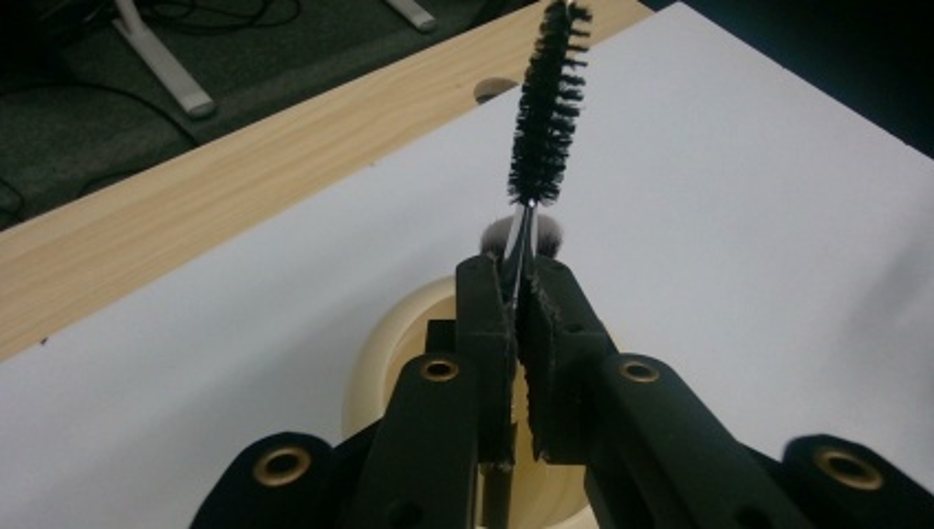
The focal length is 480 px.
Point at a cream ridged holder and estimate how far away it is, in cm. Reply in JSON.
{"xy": [379, 364], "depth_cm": 15.3}
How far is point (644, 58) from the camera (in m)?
0.43
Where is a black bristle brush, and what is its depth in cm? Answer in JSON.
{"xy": [549, 104], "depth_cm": 9.2}
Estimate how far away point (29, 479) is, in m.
0.20
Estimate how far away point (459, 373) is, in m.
0.07
